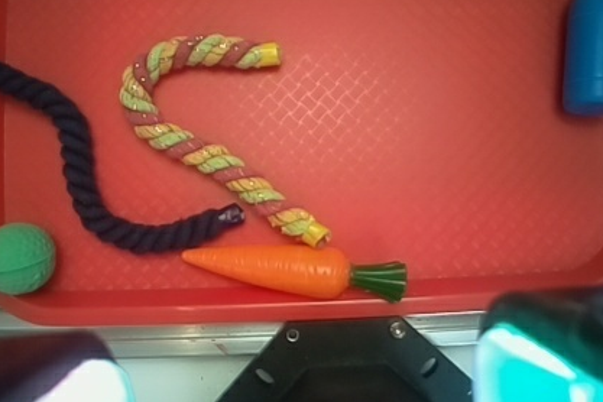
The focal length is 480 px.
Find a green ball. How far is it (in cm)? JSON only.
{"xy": [16, 259], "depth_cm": 26.7}
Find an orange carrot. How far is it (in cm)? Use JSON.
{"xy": [284, 269], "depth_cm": 27.5}
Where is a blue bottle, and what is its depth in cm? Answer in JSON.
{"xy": [596, 35], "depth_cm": 28.1}
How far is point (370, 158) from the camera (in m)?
0.302
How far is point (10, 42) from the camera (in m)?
0.306
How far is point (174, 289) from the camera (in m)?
0.295
